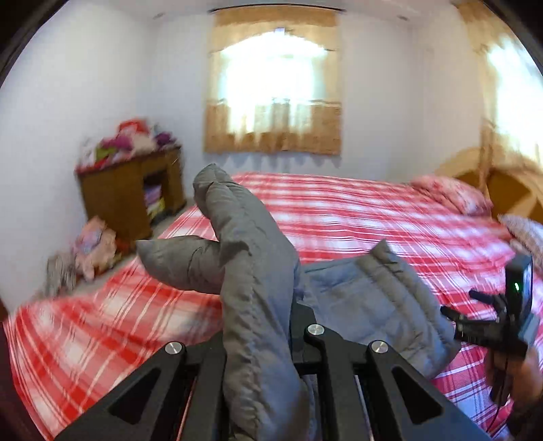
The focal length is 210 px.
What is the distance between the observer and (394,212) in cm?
80.9

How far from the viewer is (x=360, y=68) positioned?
1.599m

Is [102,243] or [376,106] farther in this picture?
[376,106]

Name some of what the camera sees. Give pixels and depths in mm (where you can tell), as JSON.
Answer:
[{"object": "curtained window", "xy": [275, 92]}, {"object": "wooden cabinet", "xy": [129, 193], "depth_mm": 1370}, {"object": "floor", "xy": [102, 279]}, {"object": "wooden headboard", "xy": [502, 183]}, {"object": "grey quilted padded jacket", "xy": [370, 299]}]

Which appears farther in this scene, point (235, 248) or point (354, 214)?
point (354, 214)

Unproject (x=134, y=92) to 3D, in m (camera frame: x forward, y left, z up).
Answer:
(1.625, 1.634, 1.656)

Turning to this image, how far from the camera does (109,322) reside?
0.898 ft

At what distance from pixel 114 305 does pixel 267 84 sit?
2241mm

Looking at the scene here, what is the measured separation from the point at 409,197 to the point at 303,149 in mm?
1309

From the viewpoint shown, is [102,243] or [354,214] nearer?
[354,214]

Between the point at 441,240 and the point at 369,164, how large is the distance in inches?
69.82

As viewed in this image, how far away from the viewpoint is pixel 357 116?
6.135ft

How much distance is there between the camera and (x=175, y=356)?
0.061 m

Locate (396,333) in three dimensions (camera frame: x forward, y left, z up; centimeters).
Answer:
(22.8, -17.0, -13.9)

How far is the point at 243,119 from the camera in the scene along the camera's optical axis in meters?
1.957

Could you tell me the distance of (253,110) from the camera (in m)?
1.906

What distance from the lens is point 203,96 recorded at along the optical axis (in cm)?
188.2

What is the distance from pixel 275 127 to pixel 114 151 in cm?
157.9
